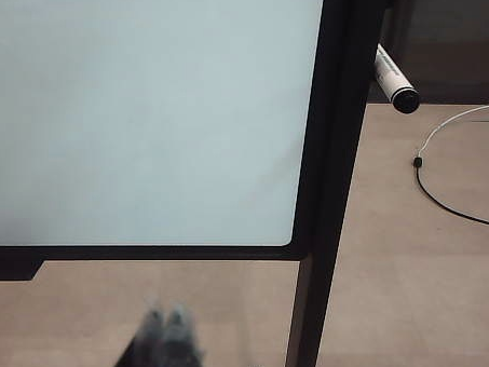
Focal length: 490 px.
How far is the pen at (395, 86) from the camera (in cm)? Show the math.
Real span ≈ 4.4 cm
Endpoints: (375, 59), (414, 111)
Span in pixels = √((414 - 375)² + (111 - 59)²) = 65 px
Distance = focal length × real span / span in pixels = 490 × 4.4 / 65 = 33.2 cm
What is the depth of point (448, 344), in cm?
108.4
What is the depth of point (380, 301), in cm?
118.0
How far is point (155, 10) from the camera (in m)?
0.327
